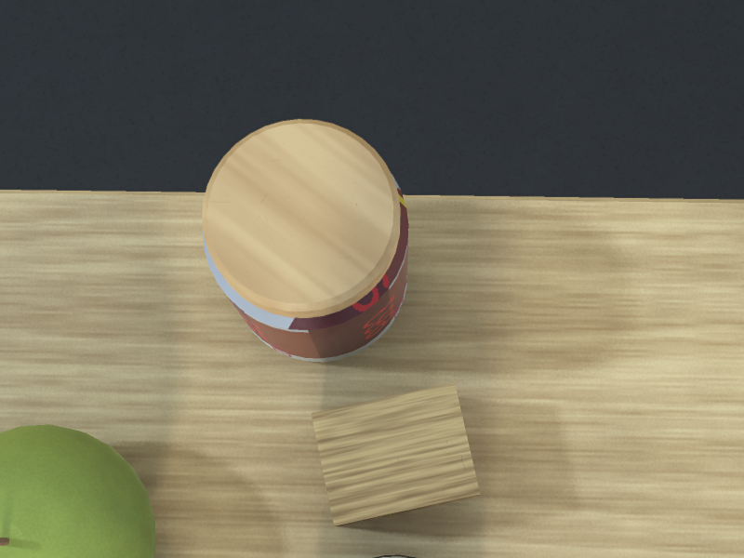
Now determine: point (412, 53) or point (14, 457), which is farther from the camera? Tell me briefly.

That's point (412, 53).

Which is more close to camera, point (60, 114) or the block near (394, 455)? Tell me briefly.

The block near (394, 455).

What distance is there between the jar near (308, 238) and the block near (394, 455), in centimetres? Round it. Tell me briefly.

I get 8 centimeters.

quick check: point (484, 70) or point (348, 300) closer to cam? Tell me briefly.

It's point (348, 300).

